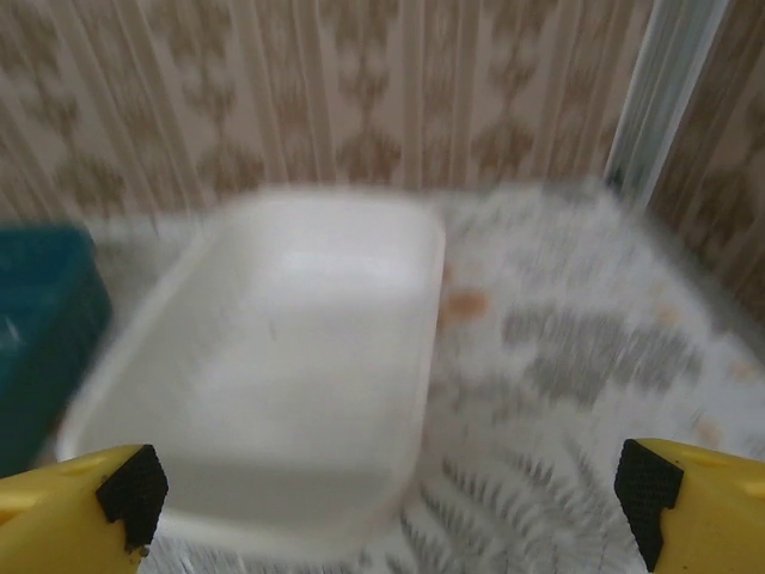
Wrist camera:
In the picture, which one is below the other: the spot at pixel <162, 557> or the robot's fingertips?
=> The spot at pixel <162, 557> appears below the robot's fingertips in the picture.
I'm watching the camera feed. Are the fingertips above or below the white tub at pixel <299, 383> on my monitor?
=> In the image, the fingertips are below the white tub at pixel <299, 383>.
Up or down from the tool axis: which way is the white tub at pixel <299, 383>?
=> Shift down.
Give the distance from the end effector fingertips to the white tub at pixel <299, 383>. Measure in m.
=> My estimate: 0.218 metres.
